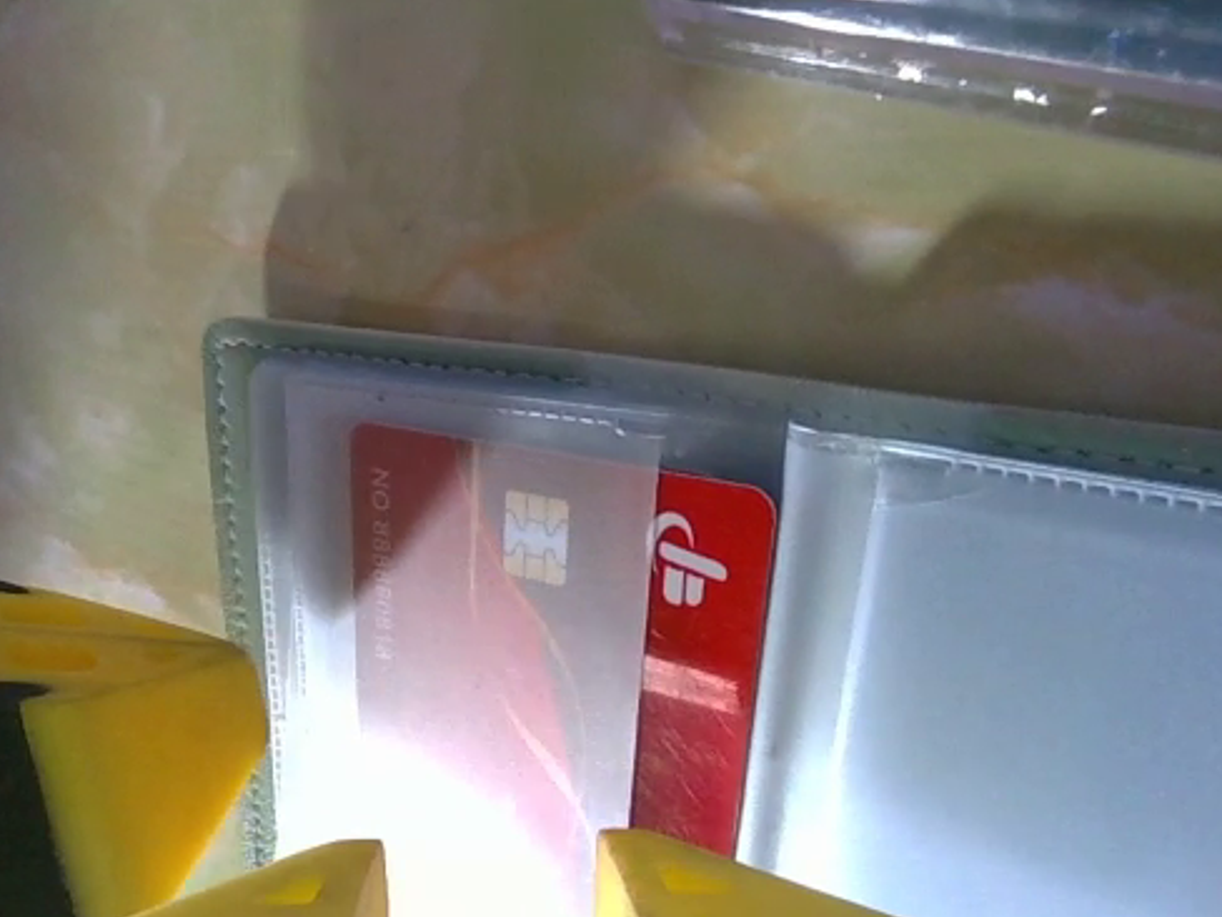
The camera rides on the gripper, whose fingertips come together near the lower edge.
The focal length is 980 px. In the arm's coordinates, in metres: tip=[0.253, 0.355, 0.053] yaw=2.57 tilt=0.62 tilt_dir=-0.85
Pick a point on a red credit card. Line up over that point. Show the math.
Red credit card: at (712, 537)
Where the gripper would land: (635, 739)
Gap right in the image ≈ 0.009 m
Gap up in the image ≈ 0.027 m
Image right, in the arm's axes = (cos(yaw), sin(yaw)) = (cos(2.57), sin(2.57)) = (-0.841, 0.541)
Image up, in the arm's axes = (-sin(yaw), cos(yaw)) = (-0.541, -0.841)
Move = gap right × image right + gap up × image up = 0.009 × (-0.841, 0.541) + 0.027 × (-0.541, -0.841) = (-0.022, -0.018) m
Target = tip + move = (0.253, 0.355) + (-0.022, -0.018) = (0.231, 0.337) m
Distance to move = √((-0.022)² + (-0.018)²) = 0.028 m
Lined up to begin with (within 0.02 m)? 0.028 ≥ 0.02, so no
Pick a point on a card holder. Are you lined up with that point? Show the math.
Card holder: at (1007, 755)
Where the gripper would land: (635, 739)
Gap right in the image ≈ 0.040 m
Gap up in the image ≈ 0.009 m
Image right, in the arm's axes = (cos(yaw), sin(yaw)) = (cos(2.57), sin(2.57)) = (-0.841, 0.541)
Image up, in the arm's axes = (-sin(yaw), cos(yaw)) = (-0.541, -0.841)
Move = gap right × image right + gap up × image up = 0.040 × (-0.841, 0.541) + 0.009 × (-0.541, -0.841) = (-0.039, 0.014) m
Target = tip + move = (0.253, 0.355) + (-0.039, 0.014) = (0.214, 0.369) m
Distance to move = √((-0.039)² + 0.014²) = 0.041 m
Lined up (within 0.02 m)? 0.041 ≥ 0.02, so no
